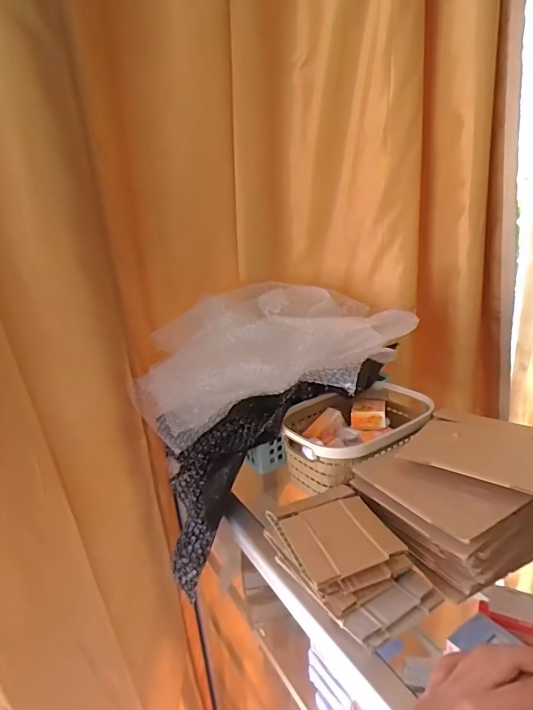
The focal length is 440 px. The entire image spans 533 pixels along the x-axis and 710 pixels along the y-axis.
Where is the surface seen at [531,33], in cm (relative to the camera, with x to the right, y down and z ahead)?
(62.6, -75.9, 104.0)

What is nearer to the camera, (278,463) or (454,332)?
(278,463)

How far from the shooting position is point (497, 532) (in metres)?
0.431

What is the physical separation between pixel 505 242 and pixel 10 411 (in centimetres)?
85.5

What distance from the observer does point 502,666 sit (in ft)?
1.036

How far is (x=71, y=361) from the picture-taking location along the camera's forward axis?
613 mm

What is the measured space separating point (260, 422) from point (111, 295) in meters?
0.298

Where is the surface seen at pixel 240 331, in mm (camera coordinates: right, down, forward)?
(-47, -43, 792)

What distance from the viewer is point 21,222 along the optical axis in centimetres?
53.3

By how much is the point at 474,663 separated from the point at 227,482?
0.350 m

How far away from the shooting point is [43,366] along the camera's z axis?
570 mm

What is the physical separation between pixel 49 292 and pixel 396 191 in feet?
1.975

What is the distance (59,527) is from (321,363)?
18.35 inches

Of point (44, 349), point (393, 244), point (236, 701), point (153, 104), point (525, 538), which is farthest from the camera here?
point (236, 701)

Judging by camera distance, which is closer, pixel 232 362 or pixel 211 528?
pixel 211 528

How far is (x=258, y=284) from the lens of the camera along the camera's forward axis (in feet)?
2.795

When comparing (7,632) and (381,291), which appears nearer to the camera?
(7,632)

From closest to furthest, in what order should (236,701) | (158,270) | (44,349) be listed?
1. (44,349)
2. (158,270)
3. (236,701)

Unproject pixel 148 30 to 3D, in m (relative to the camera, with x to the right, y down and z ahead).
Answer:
(-0.156, -0.432, 0.586)

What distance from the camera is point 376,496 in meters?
0.514

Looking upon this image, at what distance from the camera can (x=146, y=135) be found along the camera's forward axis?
63.8cm

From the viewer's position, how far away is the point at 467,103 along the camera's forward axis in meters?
0.749

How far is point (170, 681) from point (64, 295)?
0.770 meters
